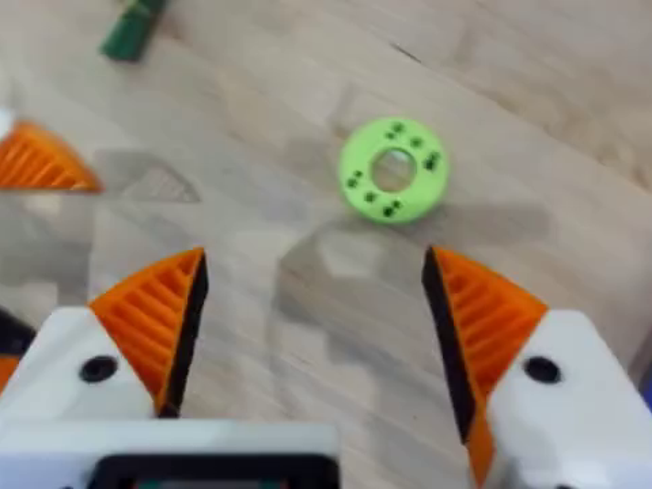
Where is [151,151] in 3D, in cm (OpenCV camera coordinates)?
(-15.6, -8.3, 43.7)

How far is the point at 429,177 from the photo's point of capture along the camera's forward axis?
407 millimetres

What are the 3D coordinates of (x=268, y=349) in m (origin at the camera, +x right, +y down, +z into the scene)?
(-0.052, 0.094, 0.441)

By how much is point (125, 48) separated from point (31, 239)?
0.634 ft

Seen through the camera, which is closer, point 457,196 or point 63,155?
point 63,155

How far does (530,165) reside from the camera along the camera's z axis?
1.390 feet

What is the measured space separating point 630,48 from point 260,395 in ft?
1.414

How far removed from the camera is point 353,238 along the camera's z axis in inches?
17.03

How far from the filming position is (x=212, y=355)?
0.444 metres

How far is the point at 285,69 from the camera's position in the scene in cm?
42.8

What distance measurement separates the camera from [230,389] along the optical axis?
445 millimetres

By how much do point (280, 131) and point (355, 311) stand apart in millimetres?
171

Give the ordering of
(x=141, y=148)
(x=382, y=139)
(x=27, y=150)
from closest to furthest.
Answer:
(x=27, y=150)
(x=382, y=139)
(x=141, y=148)

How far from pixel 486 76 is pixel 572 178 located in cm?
11.2

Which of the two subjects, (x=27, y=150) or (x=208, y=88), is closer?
(x=27, y=150)

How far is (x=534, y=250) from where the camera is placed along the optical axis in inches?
16.79

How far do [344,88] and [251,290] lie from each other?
193 millimetres

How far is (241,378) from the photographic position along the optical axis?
1.456 feet

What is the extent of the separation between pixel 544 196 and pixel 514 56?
4.74 inches

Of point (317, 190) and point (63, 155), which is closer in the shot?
point (63, 155)

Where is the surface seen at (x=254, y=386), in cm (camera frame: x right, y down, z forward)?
(-6.4, 12.7, 44.3)

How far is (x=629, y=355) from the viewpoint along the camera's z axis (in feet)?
1.400

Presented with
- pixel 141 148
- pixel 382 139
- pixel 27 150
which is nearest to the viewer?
pixel 27 150
